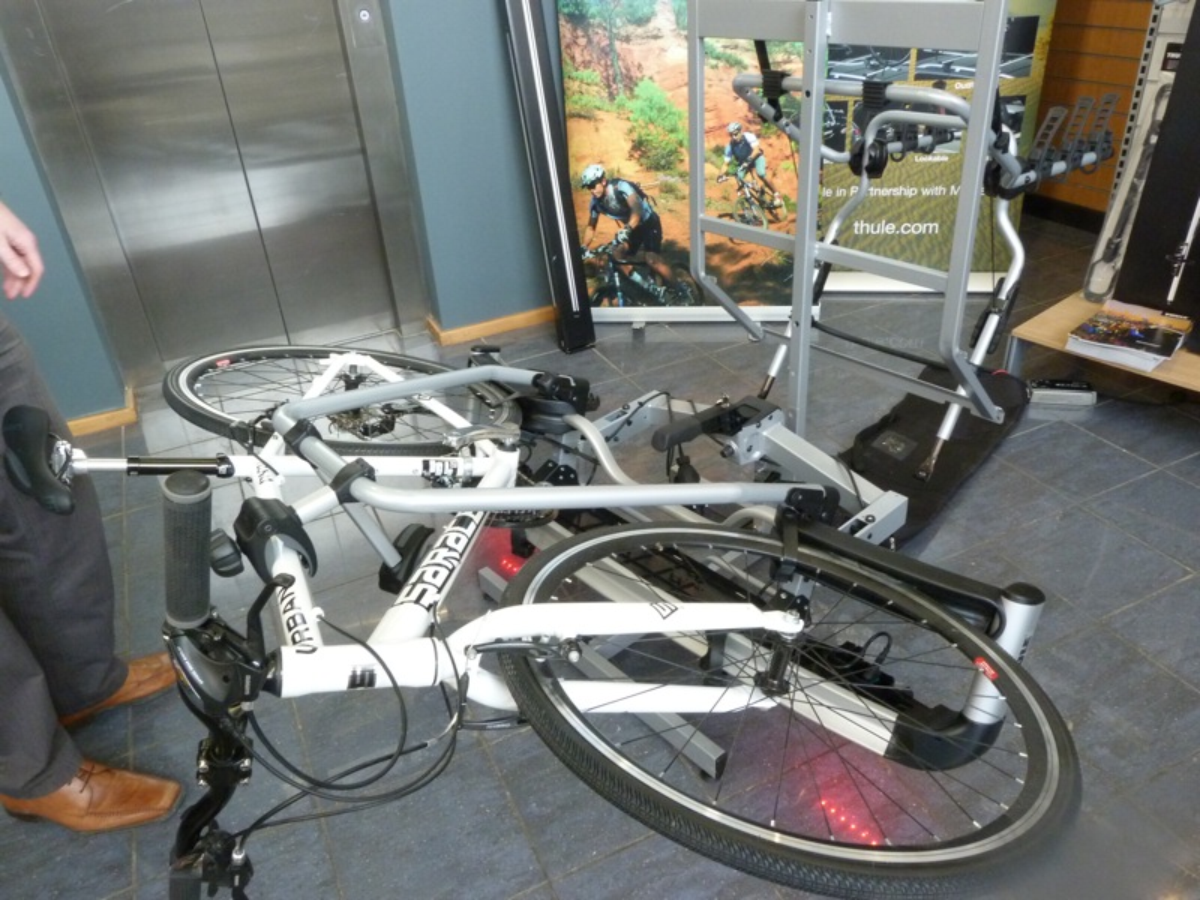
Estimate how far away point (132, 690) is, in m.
1.662
